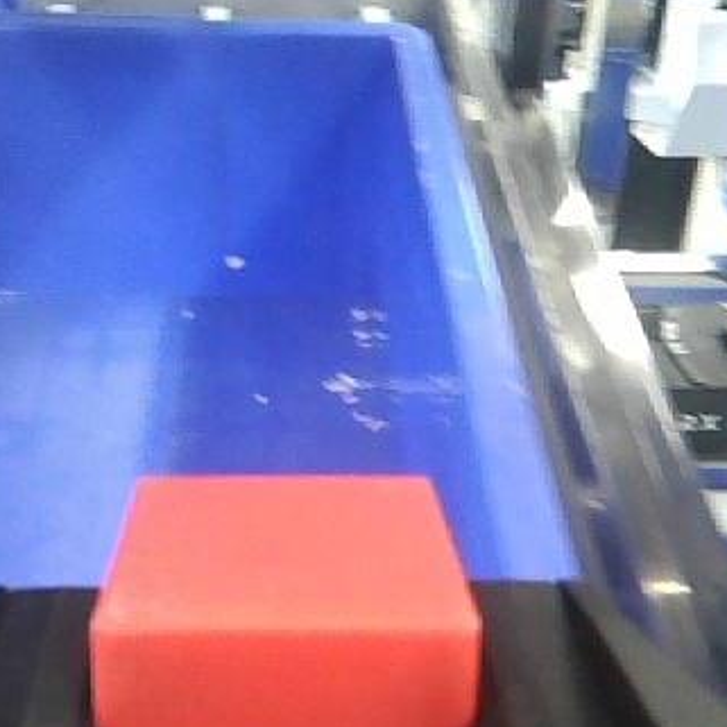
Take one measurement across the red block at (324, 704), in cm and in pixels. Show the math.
Actual span: about 3.3 cm
Edges: (91, 704), (479, 704)
Span in the image = 479 - 91 = 388 px
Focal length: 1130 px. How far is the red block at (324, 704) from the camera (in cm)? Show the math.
Depth = focal length * actual span / span in the image = 1130 * 3.3 / 388 = 9.6 cm
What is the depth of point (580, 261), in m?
0.710
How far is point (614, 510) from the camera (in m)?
0.537
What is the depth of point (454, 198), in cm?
45.3
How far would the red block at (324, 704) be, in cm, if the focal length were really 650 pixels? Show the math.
Depth = focal length * actual span / span in the image = 650 * 3.3 / 388 = 5.5 cm
